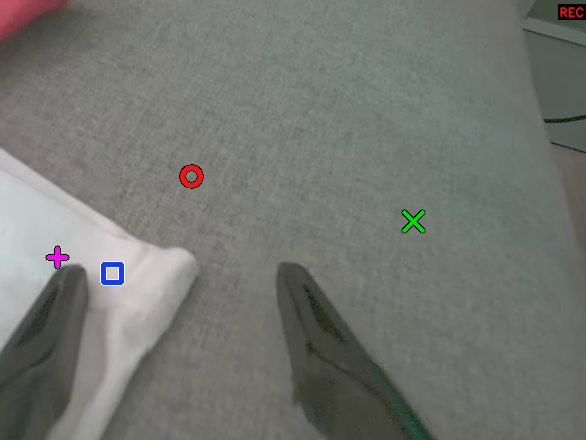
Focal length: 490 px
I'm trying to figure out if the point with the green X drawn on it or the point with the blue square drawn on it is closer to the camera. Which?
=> The point with the blue square drawn on it
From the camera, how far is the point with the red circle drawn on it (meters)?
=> 0.13 meters
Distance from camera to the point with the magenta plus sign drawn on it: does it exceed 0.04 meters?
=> Yes
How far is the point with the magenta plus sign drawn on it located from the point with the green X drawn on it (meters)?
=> 0.10 meters
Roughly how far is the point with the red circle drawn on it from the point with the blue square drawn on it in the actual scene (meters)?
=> 0.04 meters
